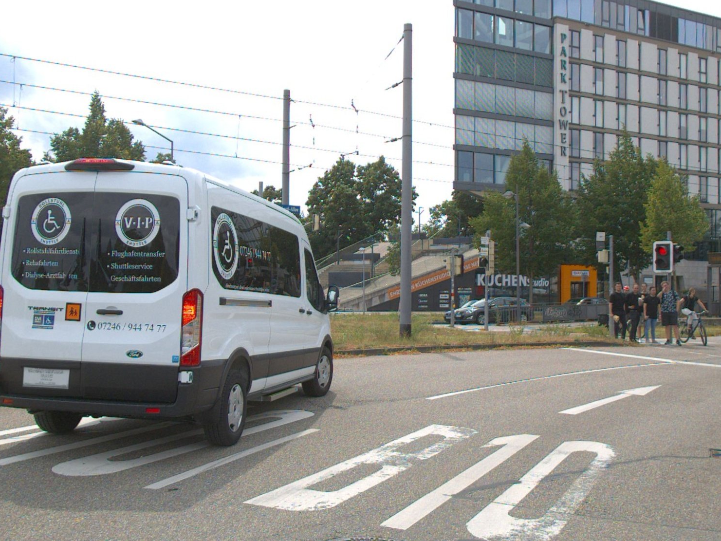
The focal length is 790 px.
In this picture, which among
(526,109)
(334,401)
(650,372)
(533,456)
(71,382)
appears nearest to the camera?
(71,382)

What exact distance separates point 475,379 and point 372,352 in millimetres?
4026

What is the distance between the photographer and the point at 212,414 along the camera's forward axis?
23.0 feet

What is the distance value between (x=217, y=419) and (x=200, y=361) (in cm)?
63

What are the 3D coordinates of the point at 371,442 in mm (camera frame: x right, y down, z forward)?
(112, 1706, 8169)

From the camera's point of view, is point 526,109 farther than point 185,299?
Yes

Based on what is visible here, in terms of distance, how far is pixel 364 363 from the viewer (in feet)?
52.7

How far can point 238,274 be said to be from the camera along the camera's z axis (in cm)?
753

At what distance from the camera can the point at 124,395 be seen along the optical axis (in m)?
6.38

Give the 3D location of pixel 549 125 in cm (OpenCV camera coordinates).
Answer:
(1719, -1251, 7129)

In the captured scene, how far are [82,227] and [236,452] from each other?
244cm

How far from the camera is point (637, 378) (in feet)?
48.7

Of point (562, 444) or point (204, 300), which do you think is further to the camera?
point (562, 444)

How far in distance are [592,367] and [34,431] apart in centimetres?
1196

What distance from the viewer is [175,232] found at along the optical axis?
6491mm

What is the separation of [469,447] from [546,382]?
5966mm

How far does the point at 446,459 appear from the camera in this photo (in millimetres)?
7425

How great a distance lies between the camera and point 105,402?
637 centimetres

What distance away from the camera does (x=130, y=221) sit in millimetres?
6500

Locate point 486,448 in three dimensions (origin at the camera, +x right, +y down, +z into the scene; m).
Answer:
(1.28, 1.71, 7.93)

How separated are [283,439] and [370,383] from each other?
485 cm

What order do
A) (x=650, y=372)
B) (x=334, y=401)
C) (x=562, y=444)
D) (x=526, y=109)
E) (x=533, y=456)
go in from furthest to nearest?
(x=526, y=109), (x=650, y=372), (x=334, y=401), (x=562, y=444), (x=533, y=456)

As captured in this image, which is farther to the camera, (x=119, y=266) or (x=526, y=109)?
(x=526, y=109)
